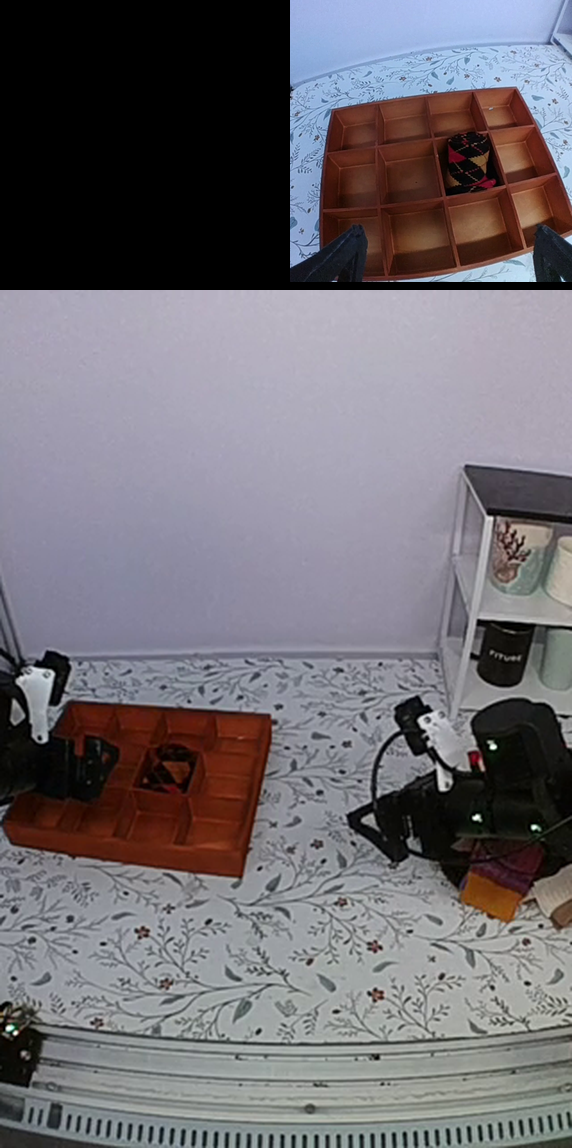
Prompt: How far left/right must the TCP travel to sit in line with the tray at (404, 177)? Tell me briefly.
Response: Something like 69 millimeters to the left.

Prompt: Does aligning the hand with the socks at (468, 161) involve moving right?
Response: yes

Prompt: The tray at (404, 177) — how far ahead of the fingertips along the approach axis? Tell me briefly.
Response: Estimated 181 millimeters.

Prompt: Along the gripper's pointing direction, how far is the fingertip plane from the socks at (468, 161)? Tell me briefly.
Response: 151 millimeters from the fingertips.

